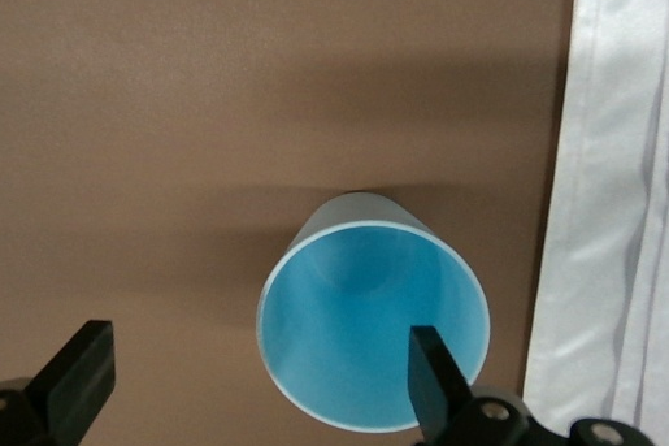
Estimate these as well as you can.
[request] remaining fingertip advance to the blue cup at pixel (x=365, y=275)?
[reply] 8.6 centimetres
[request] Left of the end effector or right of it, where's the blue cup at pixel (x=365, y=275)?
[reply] right
